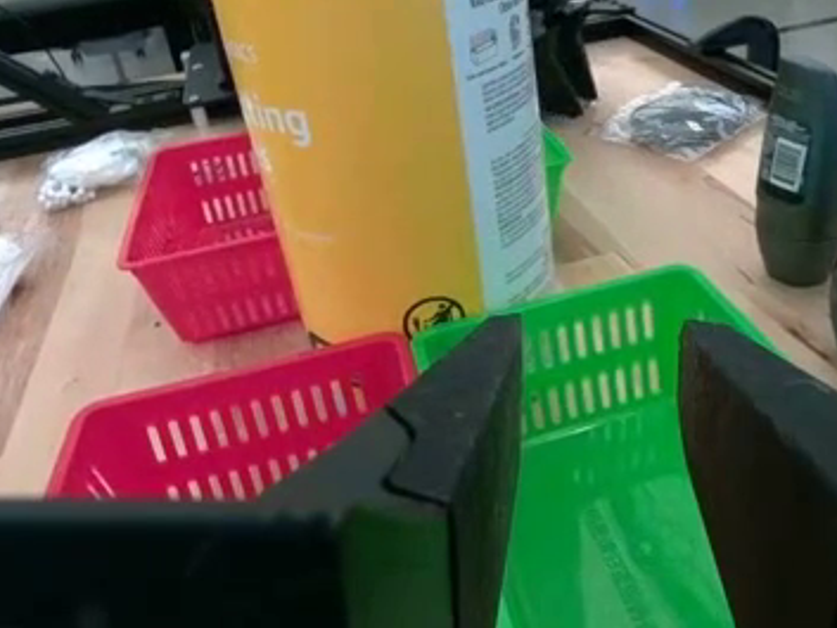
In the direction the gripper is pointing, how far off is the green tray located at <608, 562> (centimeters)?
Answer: 9.8 centimeters ahead.
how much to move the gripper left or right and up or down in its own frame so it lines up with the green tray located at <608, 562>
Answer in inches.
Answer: Go 0.6 inches right and 5.5 inches down.
